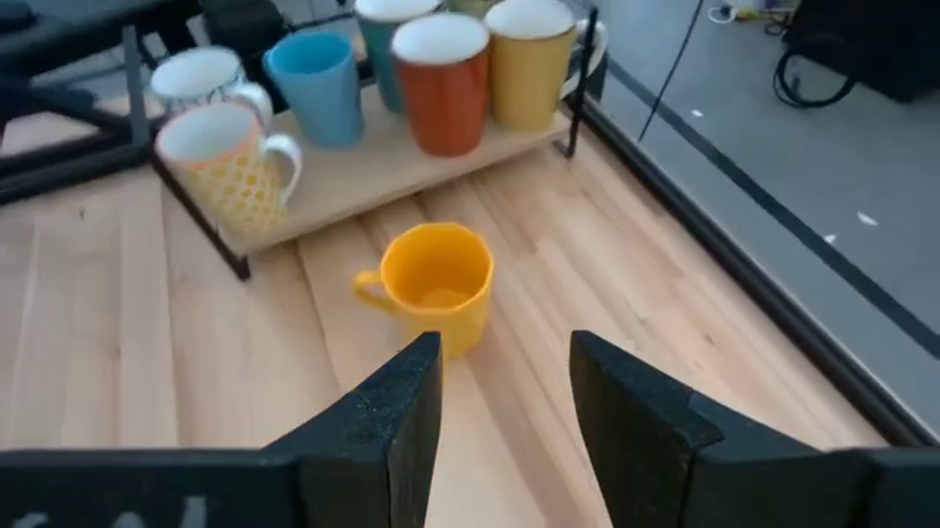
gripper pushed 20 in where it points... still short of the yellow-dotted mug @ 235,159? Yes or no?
No.

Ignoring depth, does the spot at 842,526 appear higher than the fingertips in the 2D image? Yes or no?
No.

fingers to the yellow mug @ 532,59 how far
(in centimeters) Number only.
42.2

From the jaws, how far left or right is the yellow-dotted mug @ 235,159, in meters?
left by 0.199

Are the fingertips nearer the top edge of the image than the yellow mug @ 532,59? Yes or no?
No.

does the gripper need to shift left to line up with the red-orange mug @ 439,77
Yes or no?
Yes.

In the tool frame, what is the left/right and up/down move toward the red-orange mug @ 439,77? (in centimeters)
left by 3.6 and up by 6.5

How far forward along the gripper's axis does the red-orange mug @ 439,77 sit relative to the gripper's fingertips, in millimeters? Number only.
378

